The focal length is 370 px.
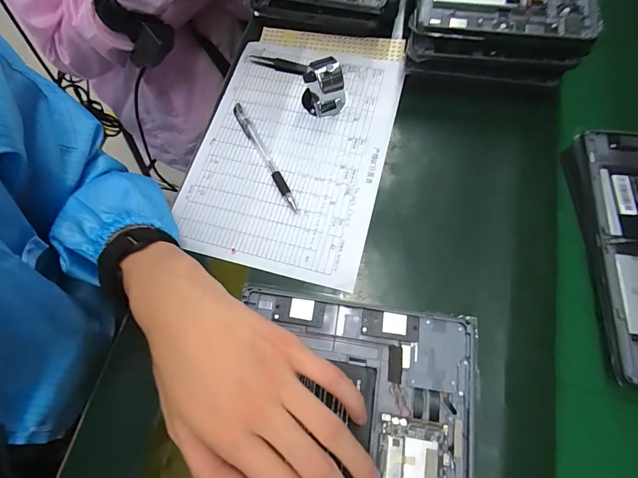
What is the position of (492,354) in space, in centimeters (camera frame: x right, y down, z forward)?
(15.2, 10.3, 34.3)

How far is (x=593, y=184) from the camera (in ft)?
1.295

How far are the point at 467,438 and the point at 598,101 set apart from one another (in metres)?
0.397

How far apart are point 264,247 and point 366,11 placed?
30.0cm

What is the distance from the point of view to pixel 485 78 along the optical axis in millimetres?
429

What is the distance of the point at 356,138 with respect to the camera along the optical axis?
1.425ft

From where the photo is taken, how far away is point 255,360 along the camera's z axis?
0.218 m

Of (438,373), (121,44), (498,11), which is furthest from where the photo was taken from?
(121,44)

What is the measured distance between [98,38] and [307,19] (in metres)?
0.264

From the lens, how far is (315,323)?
0.273m

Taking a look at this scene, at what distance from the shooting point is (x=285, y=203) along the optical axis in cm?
40.2

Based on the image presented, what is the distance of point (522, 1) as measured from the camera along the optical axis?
399 mm

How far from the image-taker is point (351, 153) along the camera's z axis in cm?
42.7

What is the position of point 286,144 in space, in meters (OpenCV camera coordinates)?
(-0.039, -0.111, 0.436)

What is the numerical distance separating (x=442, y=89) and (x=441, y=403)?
343mm

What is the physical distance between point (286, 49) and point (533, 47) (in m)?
0.279

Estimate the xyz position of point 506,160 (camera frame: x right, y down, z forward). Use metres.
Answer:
(0.195, -0.082, 0.405)

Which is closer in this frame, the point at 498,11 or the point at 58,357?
the point at 58,357

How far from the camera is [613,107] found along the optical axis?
0.438m

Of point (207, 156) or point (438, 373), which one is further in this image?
point (207, 156)

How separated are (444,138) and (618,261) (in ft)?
0.654

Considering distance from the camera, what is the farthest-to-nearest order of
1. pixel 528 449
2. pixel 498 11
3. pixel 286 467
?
pixel 498 11, pixel 528 449, pixel 286 467

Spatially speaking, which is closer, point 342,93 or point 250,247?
point 250,247
